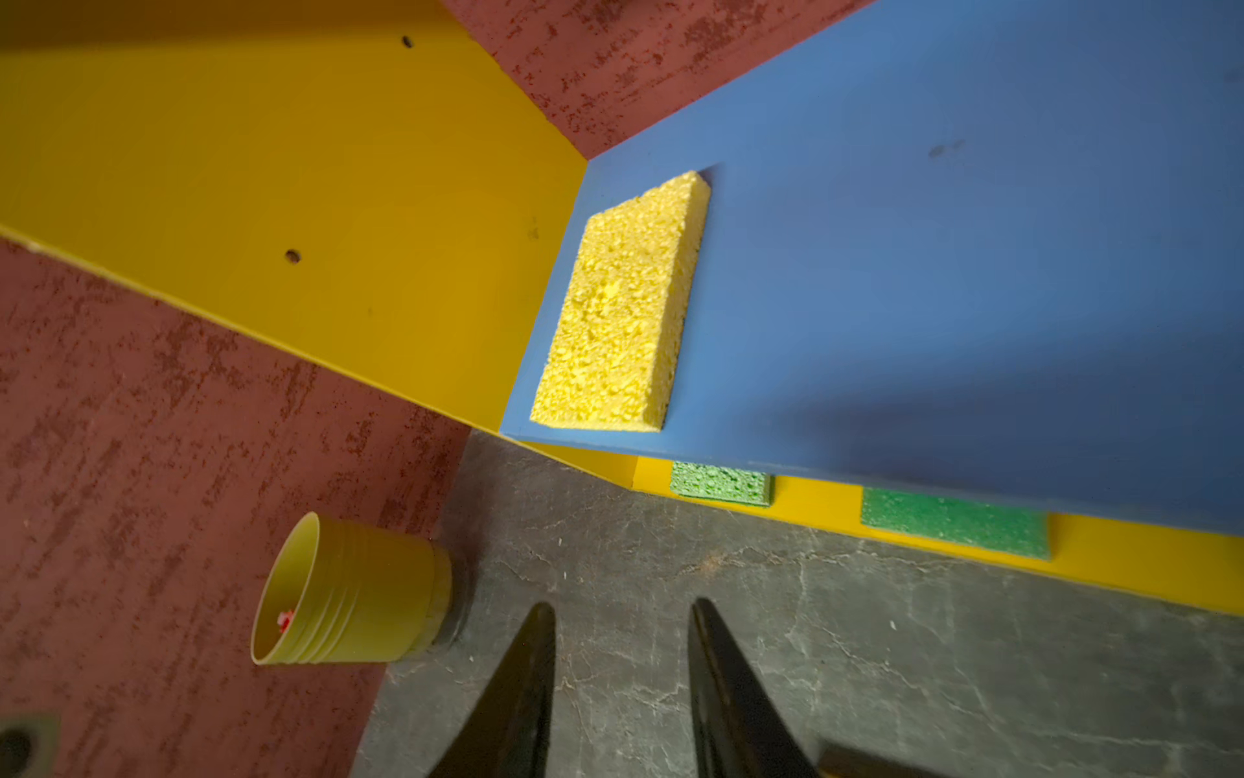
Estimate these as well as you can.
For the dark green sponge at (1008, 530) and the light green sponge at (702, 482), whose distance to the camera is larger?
light green sponge

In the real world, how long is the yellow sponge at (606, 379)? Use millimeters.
120

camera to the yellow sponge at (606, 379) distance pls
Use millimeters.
196

